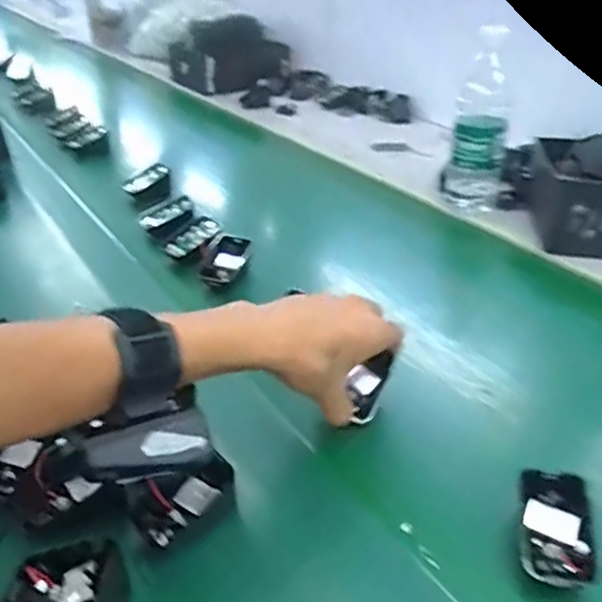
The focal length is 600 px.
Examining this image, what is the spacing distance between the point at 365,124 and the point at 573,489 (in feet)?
3.473

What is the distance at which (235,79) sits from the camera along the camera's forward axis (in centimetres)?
151.1

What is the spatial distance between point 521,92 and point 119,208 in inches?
31.66

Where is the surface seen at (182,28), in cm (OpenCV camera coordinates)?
(-34.4, -78.6, 174.0)

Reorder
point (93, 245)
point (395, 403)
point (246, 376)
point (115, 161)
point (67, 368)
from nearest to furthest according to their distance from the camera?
1. point (67, 368)
2. point (246, 376)
3. point (395, 403)
4. point (115, 161)
5. point (93, 245)

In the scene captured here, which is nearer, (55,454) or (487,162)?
(55,454)

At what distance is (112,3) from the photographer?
72.79 inches

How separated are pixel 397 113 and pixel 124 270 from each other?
65.5cm

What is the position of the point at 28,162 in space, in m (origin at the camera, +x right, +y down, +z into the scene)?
(-0.465, -0.236, 1.025)

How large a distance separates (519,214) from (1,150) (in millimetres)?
832

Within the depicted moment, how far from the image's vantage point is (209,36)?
140.4cm

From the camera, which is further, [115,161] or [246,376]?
[115,161]

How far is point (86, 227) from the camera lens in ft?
3.911

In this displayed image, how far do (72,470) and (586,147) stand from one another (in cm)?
69.4

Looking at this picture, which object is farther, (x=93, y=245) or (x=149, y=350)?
(x=93, y=245)

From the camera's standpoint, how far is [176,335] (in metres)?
0.342

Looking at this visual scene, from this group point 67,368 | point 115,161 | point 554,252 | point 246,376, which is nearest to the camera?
point 67,368

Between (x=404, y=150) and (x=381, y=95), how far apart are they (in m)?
0.251

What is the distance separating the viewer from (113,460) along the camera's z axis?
1.044ft

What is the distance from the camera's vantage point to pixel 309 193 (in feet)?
6.472

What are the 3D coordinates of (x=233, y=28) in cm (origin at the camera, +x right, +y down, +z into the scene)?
(-15.9, -63.9, 141.0)

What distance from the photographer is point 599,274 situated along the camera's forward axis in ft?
2.222

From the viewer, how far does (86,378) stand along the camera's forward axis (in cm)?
31.3
